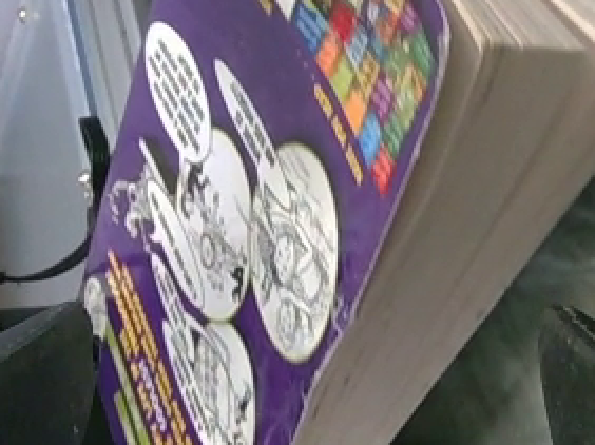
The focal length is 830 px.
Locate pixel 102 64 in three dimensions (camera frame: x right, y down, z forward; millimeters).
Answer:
(-93, -76, 403)

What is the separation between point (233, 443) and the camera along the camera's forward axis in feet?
0.620

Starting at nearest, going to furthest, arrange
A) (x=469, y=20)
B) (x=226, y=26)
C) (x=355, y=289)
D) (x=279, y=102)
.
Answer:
(x=469, y=20) → (x=355, y=289) → (x=279, y=102) → (x=226, y=26)

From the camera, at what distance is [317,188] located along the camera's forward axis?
0.495 ft

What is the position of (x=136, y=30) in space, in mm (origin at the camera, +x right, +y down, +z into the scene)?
(-70, -84, 365)

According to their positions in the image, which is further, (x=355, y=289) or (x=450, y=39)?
(x=355, y=289)

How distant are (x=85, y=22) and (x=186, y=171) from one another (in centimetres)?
24.5

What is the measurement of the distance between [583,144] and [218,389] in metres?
0.106

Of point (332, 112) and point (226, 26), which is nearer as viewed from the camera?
point (332, 112)

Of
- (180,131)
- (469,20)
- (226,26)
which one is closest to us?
(469,20)

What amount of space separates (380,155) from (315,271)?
0.101ft

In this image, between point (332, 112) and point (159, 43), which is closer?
point (332, 112)

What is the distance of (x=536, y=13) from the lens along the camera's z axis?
0.122 metres

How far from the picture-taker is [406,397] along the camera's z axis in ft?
0.541

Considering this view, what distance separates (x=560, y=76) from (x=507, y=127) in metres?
0.010

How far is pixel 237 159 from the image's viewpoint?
0.184 meters

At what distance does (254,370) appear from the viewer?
0.179 meters

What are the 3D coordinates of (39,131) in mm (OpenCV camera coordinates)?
(-156, -55, 510)

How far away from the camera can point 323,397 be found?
15.6cm

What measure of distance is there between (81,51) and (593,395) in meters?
0.362

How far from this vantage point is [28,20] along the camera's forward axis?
52.8cm

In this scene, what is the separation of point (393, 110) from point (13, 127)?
1.617 ft

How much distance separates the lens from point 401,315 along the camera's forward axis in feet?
0.478
